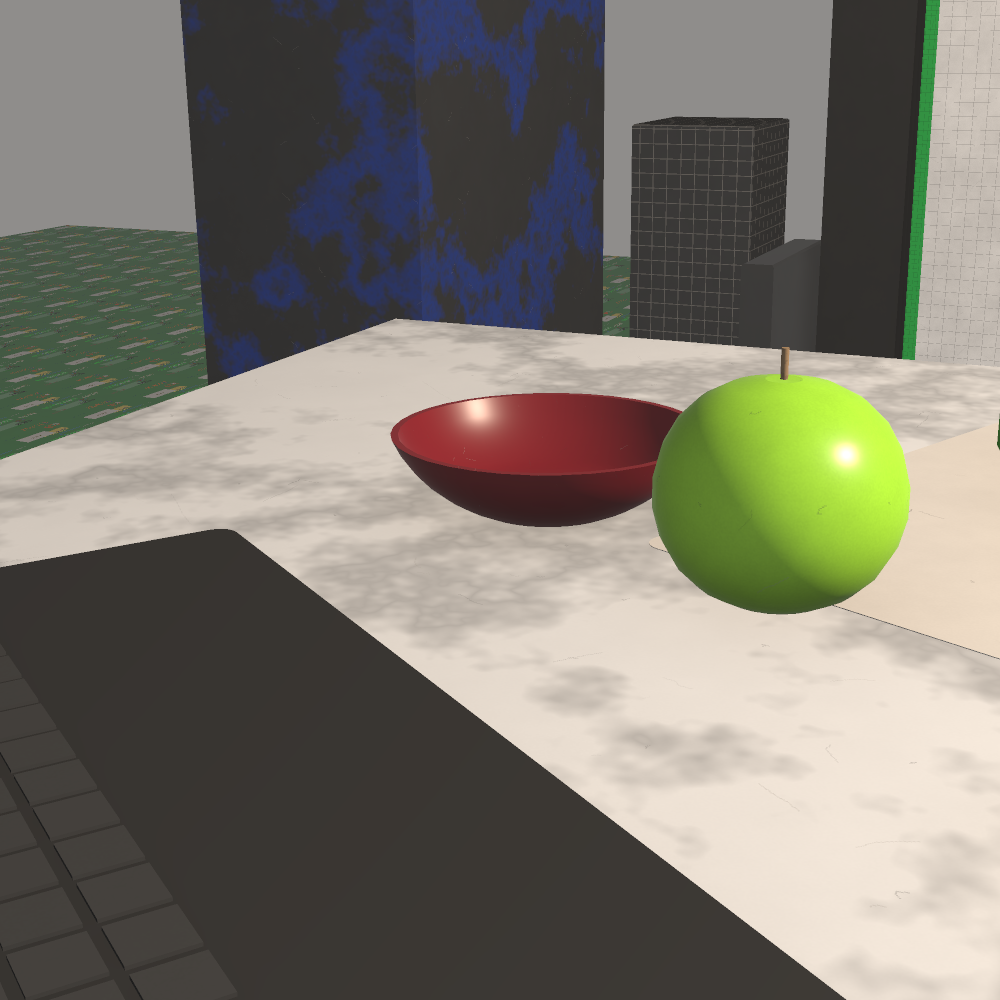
Roughly how far is the surface at (682,275) from the surface at (99,545) in the actual scene (mm)?
Approx. 3091mm.

What is the distance between the camera and the bowl at (538,448) (mm)?
Approx. 653mm.

How far into the scene is the surface at (682,275), counting from the camera (mm)?
Approx. 3560mm.

Depth estimate for the surface at (99,545), please. Give it in mm.
Approx. 573mm.

Give me the range from the camera to the surface at (825,364). Give it in mm.
Approx. 853mm.

